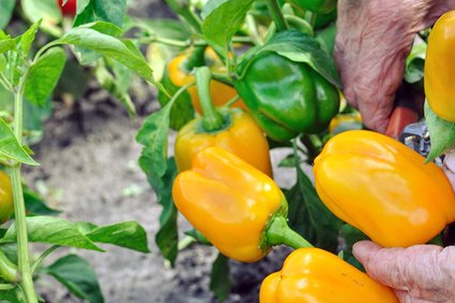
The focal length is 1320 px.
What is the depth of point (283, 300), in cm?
86.9
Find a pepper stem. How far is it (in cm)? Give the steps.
Position in the image: (207, 100)
Endpoints: (199, 67), (213, 130)
Span in the image = √((213 − 199)² + (130 − 67)²) = 65 px
Actual span ≈ 4.8 cm
Distance = focal length × actual span ÷ span in the image = 1320 × 4.8 ÷ 65 = 97.5 cm
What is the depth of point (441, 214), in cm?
85.8
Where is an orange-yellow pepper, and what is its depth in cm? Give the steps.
Position in the image: (384, 189)
Endpoints: (320, 155), (449, 222)
Span in the image = √((449 − 320)² + (222 − 155)²) = 145 px
Actual span ≈ 9.6 cm
Distance = focal length × actual span ÷ span in the image = 1320 × 9.6 ÷ 145 = 87.4 cm
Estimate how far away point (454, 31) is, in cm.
83.6
